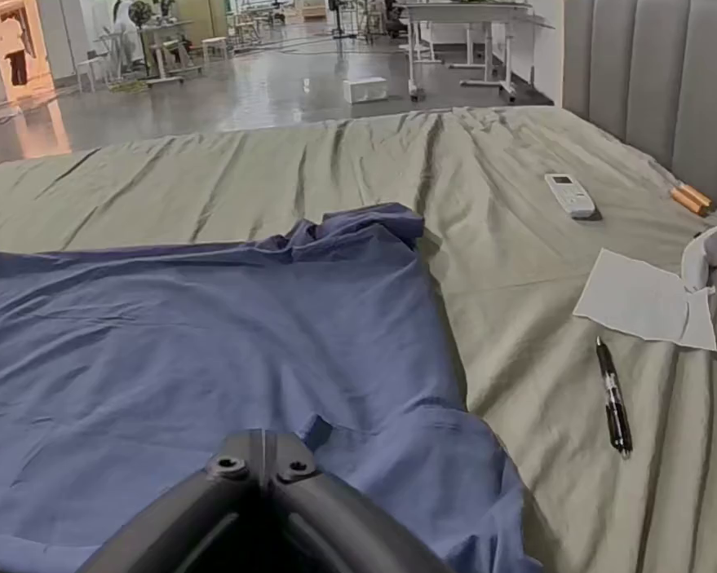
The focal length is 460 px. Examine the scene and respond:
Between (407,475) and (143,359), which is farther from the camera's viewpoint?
(143,359)

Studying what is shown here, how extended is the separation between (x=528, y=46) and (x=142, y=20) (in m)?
5.29

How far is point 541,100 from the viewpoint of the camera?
10.093ft

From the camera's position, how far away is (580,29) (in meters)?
0.94

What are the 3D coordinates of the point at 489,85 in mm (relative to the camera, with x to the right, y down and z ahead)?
(1158, -1647, 3596)

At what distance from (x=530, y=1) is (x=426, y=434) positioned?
371.7 cm

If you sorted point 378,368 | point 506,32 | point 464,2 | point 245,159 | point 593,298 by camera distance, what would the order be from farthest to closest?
point 506,32 > point 464,2 > point 245,159 > point 593,298 > point 378,368

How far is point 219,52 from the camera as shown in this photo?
19.496ft

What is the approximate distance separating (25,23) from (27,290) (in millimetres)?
7780

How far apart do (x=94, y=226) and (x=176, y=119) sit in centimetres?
322.1

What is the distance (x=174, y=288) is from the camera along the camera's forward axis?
0.52 meters

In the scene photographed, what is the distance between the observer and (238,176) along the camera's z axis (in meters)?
0.82

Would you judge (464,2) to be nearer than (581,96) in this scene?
No

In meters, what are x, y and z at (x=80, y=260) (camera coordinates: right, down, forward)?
(-0.391, -0.031, 0.572)

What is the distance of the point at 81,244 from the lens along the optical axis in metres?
0.62

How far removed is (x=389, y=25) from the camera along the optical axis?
6501 millimetres

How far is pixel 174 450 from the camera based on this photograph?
0.34 meters

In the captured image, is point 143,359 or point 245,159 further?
point 245,159

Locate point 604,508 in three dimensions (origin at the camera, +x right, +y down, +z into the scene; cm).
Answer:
(18.7, 16.4, 29.3)

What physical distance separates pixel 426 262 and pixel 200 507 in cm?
50.0

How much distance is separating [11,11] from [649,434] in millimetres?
8517

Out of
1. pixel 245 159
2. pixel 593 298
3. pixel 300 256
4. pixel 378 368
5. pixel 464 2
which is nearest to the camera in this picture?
pixel 378 368

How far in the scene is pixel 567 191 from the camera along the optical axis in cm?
69.0
